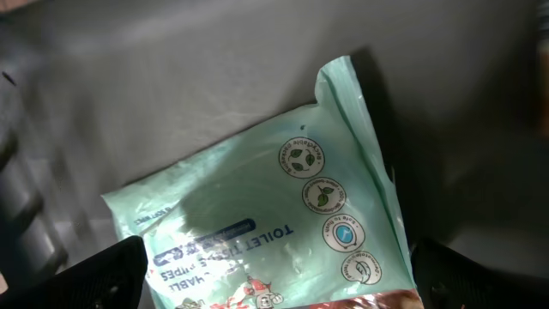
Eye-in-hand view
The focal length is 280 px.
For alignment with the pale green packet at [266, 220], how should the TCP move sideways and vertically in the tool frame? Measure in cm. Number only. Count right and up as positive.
(-0.3, +0.7)

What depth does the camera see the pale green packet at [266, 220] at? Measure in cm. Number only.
10.1

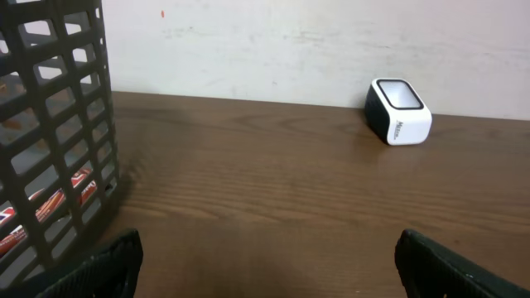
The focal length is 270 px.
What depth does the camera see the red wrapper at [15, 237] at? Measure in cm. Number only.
17.3

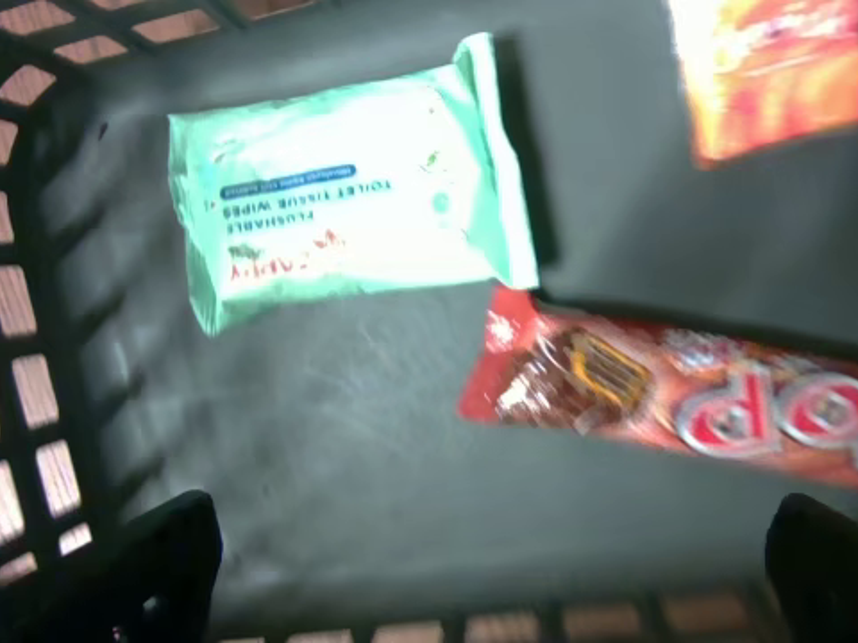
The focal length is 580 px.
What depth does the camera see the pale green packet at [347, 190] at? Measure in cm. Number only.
20.0

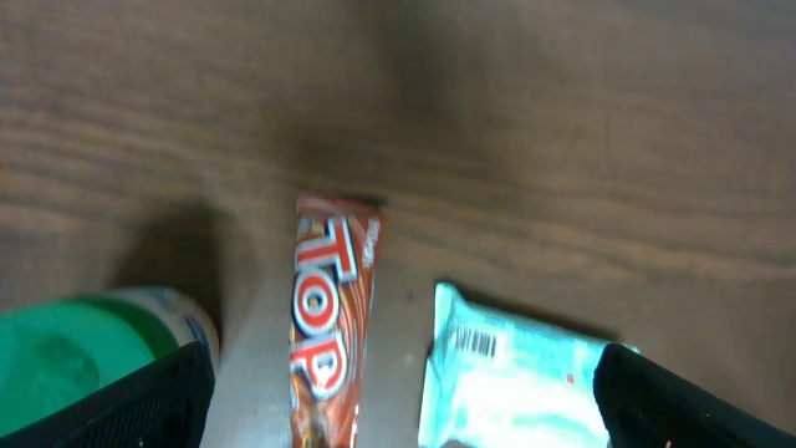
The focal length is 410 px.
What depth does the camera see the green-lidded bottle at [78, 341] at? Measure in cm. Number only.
12.6

